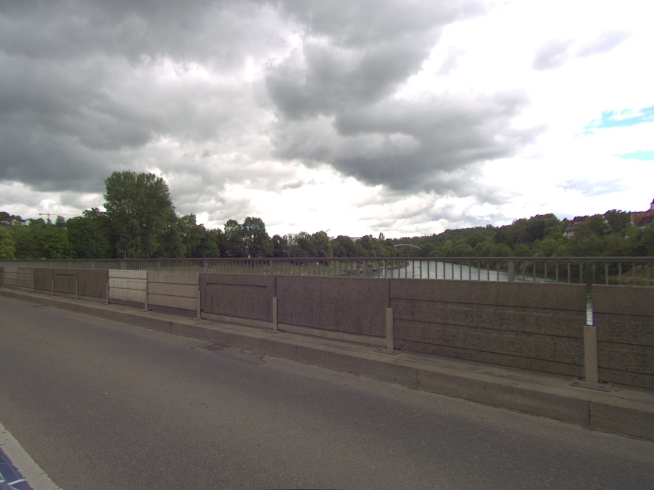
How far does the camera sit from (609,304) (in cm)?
383

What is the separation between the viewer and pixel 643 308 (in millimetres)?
3697

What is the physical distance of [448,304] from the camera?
15.6ft

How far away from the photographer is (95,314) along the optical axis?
9717 mm

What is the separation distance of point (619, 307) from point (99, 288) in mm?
11336

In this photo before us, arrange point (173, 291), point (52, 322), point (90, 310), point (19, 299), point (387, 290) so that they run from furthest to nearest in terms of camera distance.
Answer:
point (19, 299), point (90, 310), point (52, 322), point (173, 291), point (387, 290)

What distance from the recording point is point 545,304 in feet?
13.6

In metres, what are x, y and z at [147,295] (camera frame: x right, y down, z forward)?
(-4.10, 1.13, 9.12)

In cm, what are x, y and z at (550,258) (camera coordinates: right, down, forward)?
(292, 17, 549)

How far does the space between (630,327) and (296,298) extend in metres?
4.03

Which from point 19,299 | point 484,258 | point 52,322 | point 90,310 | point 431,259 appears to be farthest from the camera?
point 19,299

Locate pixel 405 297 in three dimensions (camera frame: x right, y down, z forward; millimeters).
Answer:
(957, 627, 5050)

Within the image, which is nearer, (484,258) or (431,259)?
(484,258)

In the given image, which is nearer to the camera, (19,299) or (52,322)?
(52,322)

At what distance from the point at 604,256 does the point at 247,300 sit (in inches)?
200

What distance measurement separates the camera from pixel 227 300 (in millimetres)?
7267

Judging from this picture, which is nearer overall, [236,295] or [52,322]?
[236,295]

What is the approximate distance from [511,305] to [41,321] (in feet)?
33.5

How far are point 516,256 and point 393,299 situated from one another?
1981 millimetres

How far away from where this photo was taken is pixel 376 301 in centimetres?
531

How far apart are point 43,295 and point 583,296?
15.4 m

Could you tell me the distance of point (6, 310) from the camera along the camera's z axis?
11.2 meters

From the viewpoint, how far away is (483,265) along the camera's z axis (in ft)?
20.0
